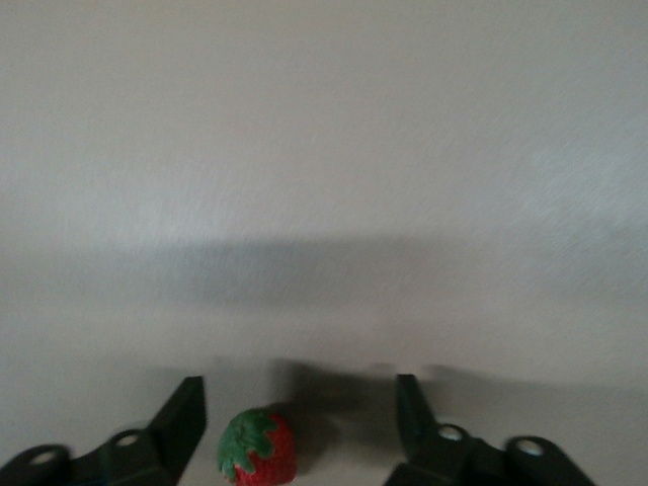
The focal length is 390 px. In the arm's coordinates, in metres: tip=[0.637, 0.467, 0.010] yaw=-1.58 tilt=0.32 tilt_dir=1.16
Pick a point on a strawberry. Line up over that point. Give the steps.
Strawberry: at (257, 442)
Spot straight below the gripper: (307, 380)
Error right in the picture ≈ -0.012 m
Error up in the picture ≈ -0.017 m
Picture right, in the arm's axes = (cos(yaw), sin(yaw)) = (cos(-1.58), sin(-1.58)) = (-0.009, -1.000)
Picture up, in the arm's axes = (-sin(yaw), cos(yaw)) = (1.000, -0.009)
Move = error right × picture right + error up × picture up = -0.012 × (-0.009, -1.000) + (-0.017) × (1.000, -0.009) = (-0.017, 0.012) m
Target = tip + move = (0.637, 0.467) + (-0.017, 0.012) = (0.620, 0.479) m
Length of the move = √((-0.017)² + 0.012²) = 0.021 m
Lined up already (within 0.02 m)? 0.021 ≥ 0.02, so no
